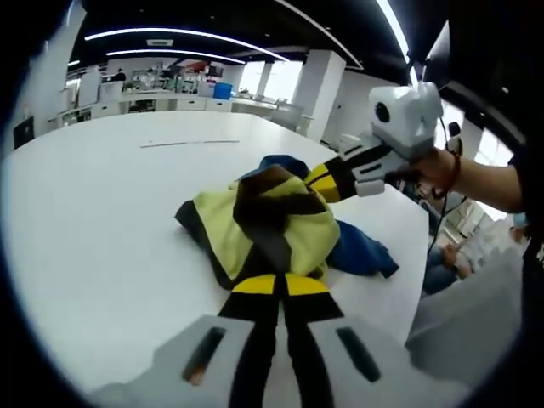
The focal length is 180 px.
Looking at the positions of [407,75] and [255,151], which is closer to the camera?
[255,151]

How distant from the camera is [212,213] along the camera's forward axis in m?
0.171

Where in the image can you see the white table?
(102, 221)

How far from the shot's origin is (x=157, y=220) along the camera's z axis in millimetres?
181

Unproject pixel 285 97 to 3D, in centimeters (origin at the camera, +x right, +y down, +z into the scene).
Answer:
(21.1, -327.1, 510.7)

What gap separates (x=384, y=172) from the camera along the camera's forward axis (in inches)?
6.42

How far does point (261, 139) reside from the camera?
602mm

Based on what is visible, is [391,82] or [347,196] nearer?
[347,196]

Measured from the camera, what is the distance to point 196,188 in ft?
0.860

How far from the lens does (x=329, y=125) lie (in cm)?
501.1

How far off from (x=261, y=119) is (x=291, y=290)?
1.111 meters

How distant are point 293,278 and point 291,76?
621.2 cm

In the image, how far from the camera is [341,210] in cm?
32.6

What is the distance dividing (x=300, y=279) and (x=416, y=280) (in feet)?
0.788

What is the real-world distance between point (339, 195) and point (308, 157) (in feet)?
1.311

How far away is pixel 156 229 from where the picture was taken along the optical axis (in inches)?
6.74

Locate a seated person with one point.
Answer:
(476, 246)

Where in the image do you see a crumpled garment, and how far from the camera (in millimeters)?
(280, 225), 146 millimeters

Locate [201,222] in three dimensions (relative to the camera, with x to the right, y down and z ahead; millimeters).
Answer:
(-78, 23, 168)

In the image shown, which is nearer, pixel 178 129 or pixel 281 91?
pixel 178 129
